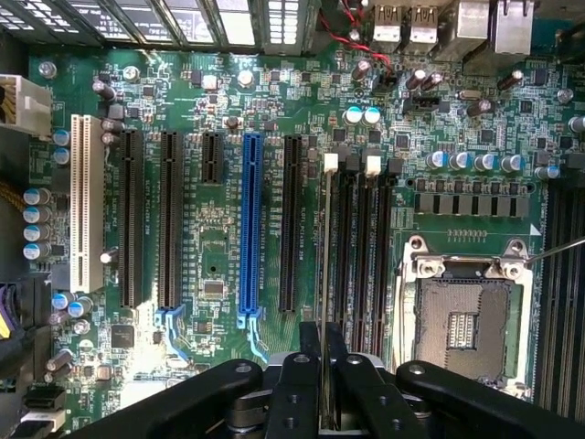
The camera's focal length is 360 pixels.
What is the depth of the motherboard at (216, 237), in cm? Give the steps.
True size ~ 26.7 cm
Opposite edges: (41, 240), (543, 233)
Size in the image = sqrt((543 - 41)**2 + (240 - 233)**2) = 502 px
Distance from the camera = focal length * true size / size in the image = 360 * 26.7 / 502 = 19.1 cm
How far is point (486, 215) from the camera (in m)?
0.191
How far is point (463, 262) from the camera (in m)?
0.193
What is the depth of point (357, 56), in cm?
18.7
